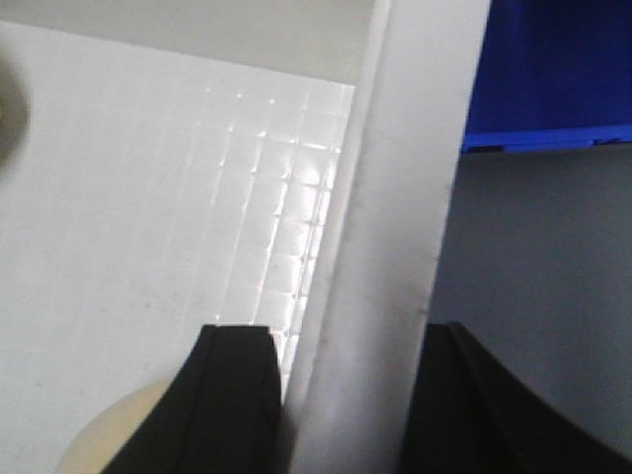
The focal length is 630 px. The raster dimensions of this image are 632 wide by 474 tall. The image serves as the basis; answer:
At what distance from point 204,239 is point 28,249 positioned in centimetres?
10.0

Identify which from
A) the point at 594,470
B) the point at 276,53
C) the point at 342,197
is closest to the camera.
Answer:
the point at 594,470

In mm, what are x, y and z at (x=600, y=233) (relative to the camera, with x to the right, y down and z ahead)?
(579, -8, 1283)

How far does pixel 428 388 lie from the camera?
93 millimetres

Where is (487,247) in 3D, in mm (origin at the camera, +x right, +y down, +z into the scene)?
(313, 19, 1151)

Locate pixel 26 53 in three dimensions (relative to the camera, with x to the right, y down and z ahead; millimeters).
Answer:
(-160, -102, 351)

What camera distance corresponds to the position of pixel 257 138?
0.326 metres

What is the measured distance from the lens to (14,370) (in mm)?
346

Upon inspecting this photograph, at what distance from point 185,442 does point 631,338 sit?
39.89 inches

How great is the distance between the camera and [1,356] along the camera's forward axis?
1.144 feet

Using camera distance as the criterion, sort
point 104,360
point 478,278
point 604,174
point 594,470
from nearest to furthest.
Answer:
point 594,470 → point 104,360 → point 478,278 → point 604,174

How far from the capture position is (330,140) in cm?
31.8

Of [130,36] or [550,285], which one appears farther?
[550,285]

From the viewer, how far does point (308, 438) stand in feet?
0.285

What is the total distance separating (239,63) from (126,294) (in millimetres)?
135

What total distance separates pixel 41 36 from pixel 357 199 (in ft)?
1.050

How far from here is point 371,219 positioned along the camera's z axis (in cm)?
9.1

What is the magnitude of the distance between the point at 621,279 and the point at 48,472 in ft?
3.130

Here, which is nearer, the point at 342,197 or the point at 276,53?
the point at 342,197

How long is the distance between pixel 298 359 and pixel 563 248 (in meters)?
1.292

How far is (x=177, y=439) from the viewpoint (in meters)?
0.082

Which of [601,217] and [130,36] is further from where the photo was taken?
[601,217]

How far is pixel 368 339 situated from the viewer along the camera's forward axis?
8.8 centimetres
